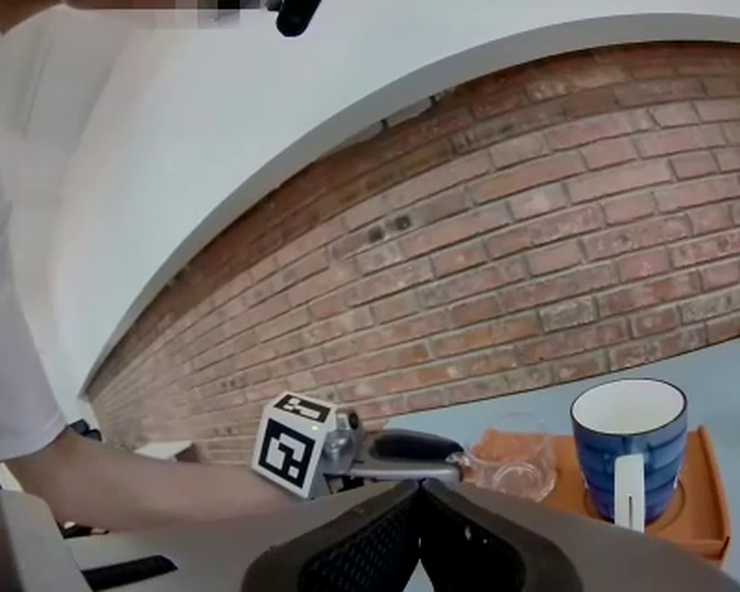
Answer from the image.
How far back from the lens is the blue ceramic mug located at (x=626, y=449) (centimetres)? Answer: 9.9
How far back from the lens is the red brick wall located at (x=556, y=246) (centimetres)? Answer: 48.1
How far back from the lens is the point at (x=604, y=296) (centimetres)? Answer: 43.9
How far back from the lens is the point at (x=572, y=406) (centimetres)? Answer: 15.1
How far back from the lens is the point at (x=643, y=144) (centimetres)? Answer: 37.9
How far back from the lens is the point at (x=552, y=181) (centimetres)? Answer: 47.6
